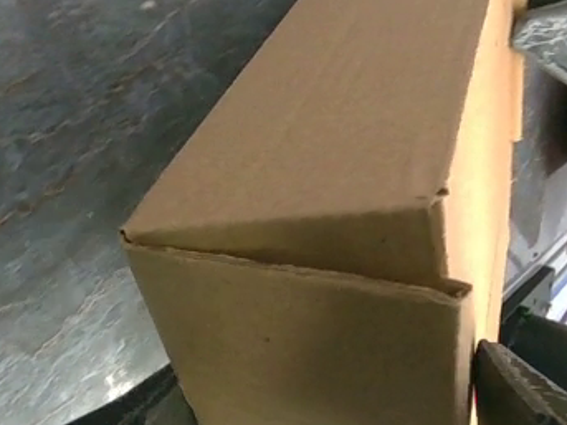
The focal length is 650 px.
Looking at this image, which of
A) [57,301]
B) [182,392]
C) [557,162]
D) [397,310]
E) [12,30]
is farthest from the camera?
[557,162]

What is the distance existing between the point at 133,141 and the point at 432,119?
0.090 metres

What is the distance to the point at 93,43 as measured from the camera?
0.513ft

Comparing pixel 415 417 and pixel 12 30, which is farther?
pixel 12 30

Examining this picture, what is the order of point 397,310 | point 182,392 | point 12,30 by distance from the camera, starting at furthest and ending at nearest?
point 12,30 > point 182,392 > point 397,310

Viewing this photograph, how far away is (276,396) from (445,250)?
0.044m

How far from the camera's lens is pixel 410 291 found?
90 mm

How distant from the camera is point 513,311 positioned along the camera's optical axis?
46.9cm

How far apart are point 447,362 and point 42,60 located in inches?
4.23

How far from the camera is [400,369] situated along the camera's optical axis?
0.100 metres

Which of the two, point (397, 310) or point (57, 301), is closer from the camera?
point (397, 310)

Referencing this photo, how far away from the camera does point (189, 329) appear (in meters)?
0.110

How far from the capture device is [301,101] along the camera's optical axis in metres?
0.122

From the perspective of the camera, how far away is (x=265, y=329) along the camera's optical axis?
0.339ft

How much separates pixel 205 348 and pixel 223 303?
0.042 ft

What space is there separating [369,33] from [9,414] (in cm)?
12.2

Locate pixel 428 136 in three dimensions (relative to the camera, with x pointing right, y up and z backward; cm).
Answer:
(2.3, 1.2, -10.0)

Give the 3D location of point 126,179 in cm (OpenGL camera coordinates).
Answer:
(-4.0, 0.8, -17.2)

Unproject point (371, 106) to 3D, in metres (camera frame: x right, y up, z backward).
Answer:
(0.015, 0.018, -0.113)

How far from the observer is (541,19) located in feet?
0.763

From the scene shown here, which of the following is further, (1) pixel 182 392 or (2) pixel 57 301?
(2) pixel 57 301

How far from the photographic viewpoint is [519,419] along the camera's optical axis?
0.104 metres

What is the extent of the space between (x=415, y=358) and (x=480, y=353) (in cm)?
4.6
